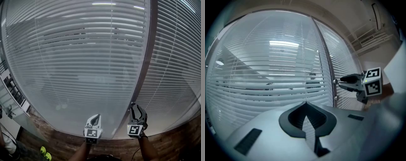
the small knob at (334, 81) camera range - 25.5 cm.
depth of the slats at (268, 81) - 15.3 cm.
camera depth of pixel (313, 53) - 25.8 cm.
measured depth of pixel (332, 59) - 31.9 cm.
pixel (283, 57) vs pixel (332, 65) nearer - Pixel (283, 57).
pixel (270, 97) distance from lens - 14.8 cm.
camera proximity pixel (313, 46) vs pixel (331, 56) - Pixel (313, 46).
estimated 3D distance, the slats at (268, 81) to the small knob at (334, 81) - 33.3 cm.
